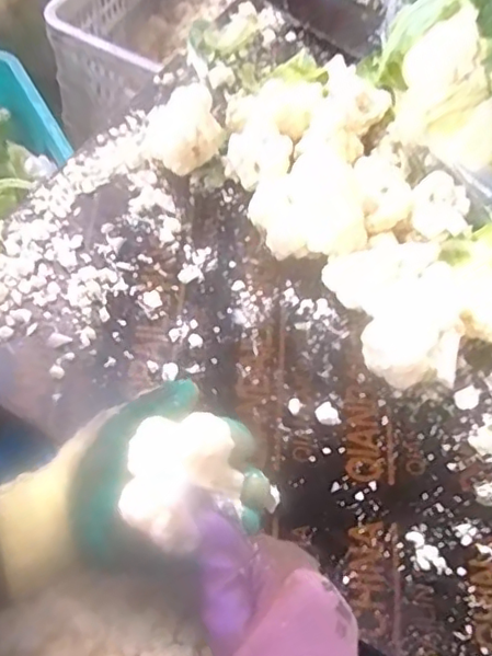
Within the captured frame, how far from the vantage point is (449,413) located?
1.935 feet

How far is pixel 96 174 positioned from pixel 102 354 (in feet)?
0.717

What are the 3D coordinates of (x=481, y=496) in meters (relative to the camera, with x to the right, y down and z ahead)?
(0.199, 0.145, 0.550)

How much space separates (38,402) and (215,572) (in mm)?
273

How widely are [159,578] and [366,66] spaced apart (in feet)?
2.055

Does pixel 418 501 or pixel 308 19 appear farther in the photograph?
pixel 308 19

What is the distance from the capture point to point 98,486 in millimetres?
358

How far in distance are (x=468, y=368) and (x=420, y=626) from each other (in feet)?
0.807

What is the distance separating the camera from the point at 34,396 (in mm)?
533

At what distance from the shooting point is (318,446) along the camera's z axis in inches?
21.71

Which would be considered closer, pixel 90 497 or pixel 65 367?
pixel 90 497

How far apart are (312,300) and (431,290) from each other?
107 mm

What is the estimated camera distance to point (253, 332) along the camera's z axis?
1.985 feet

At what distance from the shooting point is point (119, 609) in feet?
2.048

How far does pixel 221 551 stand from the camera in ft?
1.071

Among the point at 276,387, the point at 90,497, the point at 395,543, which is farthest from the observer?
the point at 276,387

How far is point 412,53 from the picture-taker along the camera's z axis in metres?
0.659

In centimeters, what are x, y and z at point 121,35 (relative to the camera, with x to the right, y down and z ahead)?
(-22.6, -50.5, 120.7)

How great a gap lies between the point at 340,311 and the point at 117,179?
0.269m

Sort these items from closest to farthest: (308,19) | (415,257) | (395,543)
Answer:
(395,543), (415,257), (308,19)

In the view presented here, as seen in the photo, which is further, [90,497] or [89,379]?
[89,379]

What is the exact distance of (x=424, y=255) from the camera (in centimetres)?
63.5

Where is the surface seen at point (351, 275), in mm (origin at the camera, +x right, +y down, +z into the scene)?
(97, -45, 632)
